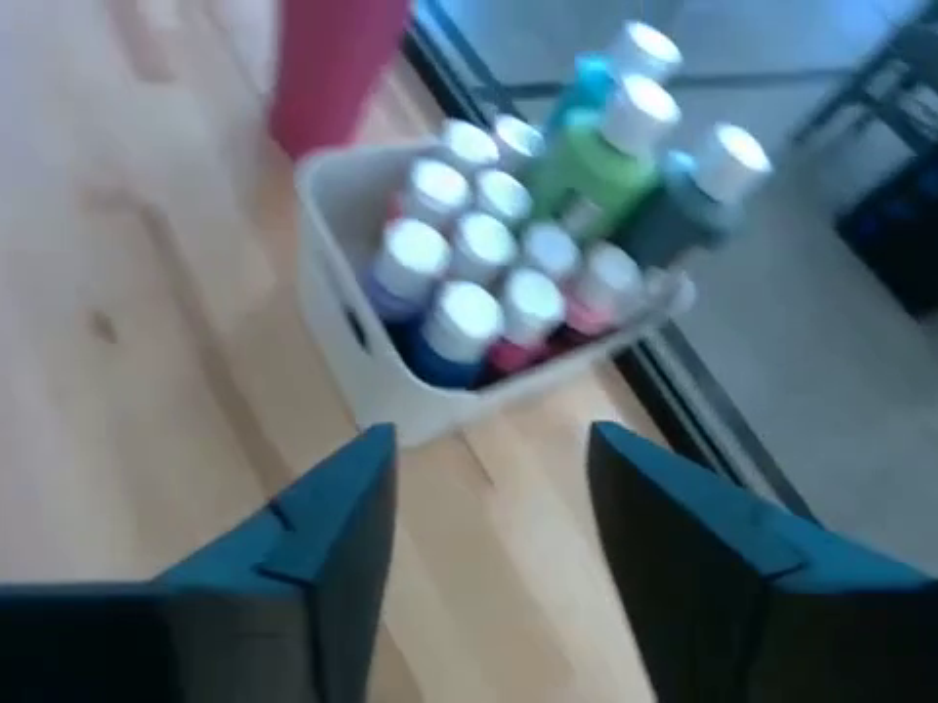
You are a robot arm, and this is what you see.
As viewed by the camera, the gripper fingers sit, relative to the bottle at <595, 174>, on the left.
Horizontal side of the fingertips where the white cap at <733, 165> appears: right
